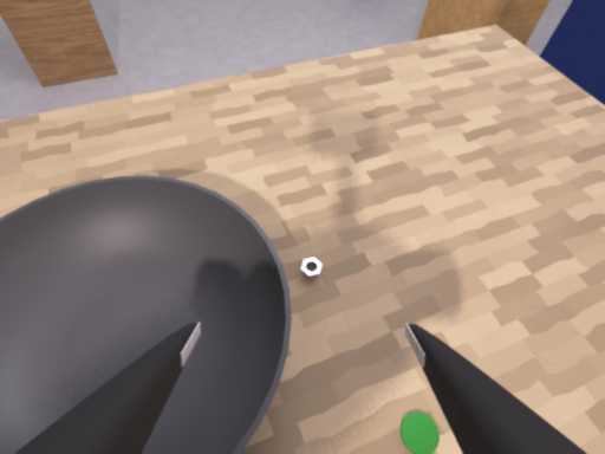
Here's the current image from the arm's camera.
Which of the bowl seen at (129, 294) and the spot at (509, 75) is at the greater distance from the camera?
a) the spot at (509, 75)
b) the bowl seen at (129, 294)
a) the spot at (509, 75)
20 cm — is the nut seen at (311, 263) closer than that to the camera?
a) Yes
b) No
b) No
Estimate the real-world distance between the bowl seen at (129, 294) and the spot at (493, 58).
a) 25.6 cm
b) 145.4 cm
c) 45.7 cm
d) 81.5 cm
c) 45.7 cm
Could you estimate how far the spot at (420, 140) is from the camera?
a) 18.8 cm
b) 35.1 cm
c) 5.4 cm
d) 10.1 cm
b) 35.1 cm
